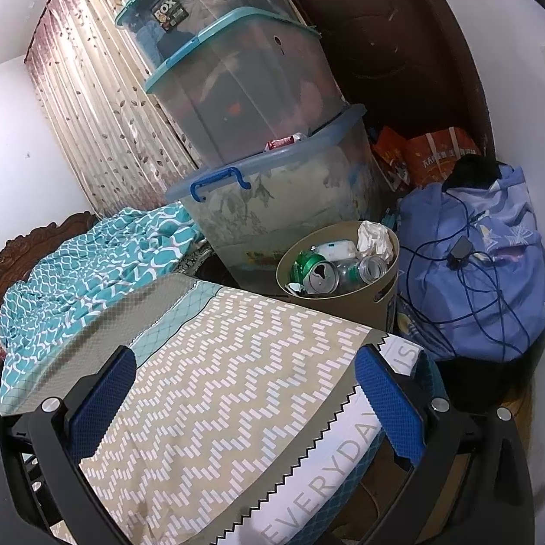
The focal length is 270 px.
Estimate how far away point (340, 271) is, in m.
0.408
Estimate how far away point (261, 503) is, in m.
0.159
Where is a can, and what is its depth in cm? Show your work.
Pixel: (318, 276)
Opposite edges: (303, 288), (326, 260)
Size in pixels = √((326 − 303)² + (288 − 260)²) = 36 px
Actual size ≈ 5.7 cm
Distance = focal length × actual size ÷ size in pixels = 270 × 5.7 ÷ 36 = 42.8 cm
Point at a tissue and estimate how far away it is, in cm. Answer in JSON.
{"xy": [374, 239], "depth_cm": 40.8}
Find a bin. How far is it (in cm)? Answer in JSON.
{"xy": [253, 80], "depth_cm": 43.6}
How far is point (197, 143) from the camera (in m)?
0.614
